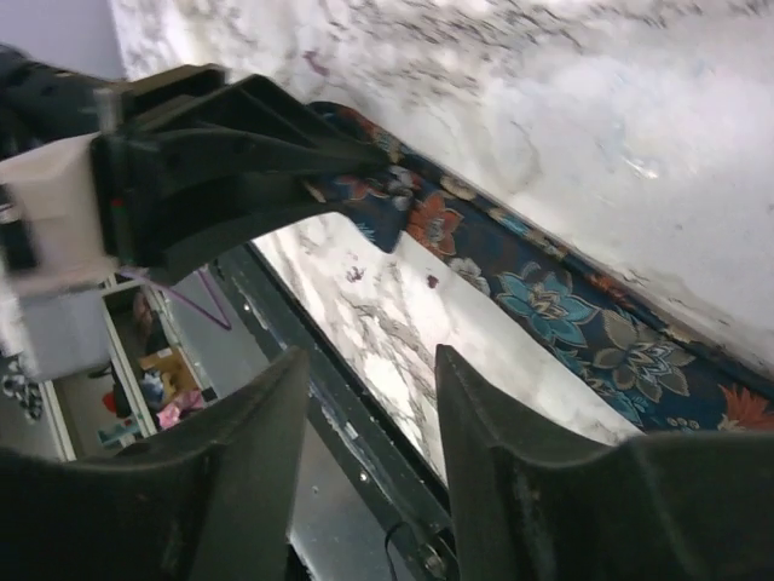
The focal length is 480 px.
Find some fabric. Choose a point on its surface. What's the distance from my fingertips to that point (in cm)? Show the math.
Where the fingertips would meet: pixel (370, 356), depth ≈ 14.9 cm
Fabric: pixel (665, 380), depth ≈ 15.1 cm
Forward = object depth - fingertip depth = 15.1 - 14.9 = 0.2 cm
Right of the fingertips ≈ 9.4 cm
Down from the fingertips ≈ 0.8 cm
Total distance = sqrt(forward^2 + right^2 + down^2) = sqrt(0.2^2 + 9.4^2 + 0.8^2) = 9.4 cm
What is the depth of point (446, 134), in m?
0.213
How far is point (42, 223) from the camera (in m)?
0.146
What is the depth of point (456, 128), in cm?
20.7
